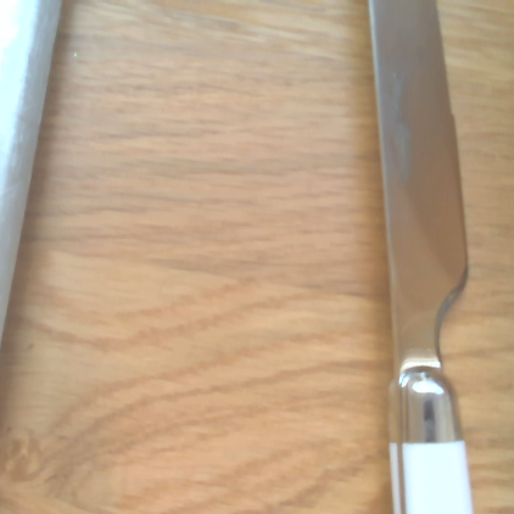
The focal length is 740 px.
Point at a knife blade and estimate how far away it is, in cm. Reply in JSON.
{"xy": [418, 139], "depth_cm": 15.6}
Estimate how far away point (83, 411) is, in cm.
14.9
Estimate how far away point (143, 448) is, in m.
0.149
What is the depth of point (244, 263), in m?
0.153
